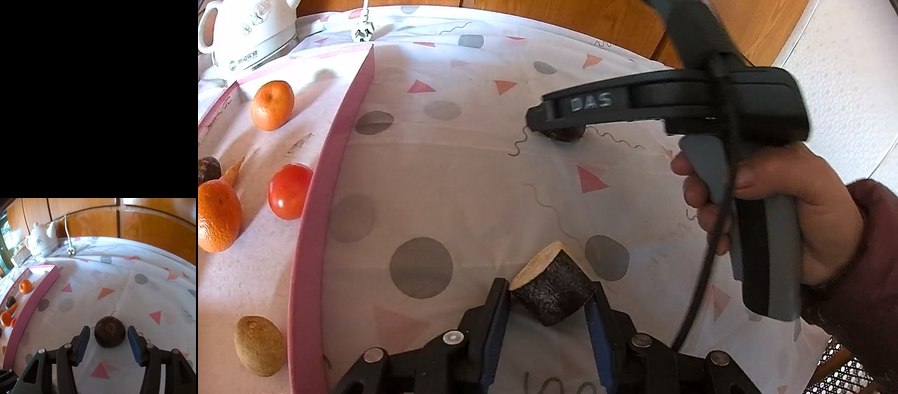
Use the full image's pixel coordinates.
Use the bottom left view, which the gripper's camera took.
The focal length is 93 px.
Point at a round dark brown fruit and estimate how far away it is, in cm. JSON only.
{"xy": [110, 334], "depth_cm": 11.2}
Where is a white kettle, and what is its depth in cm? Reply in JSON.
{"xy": [41, 241], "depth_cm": 24.6}
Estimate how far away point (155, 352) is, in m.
0.064
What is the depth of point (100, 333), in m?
0.114
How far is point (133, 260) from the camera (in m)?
0.187
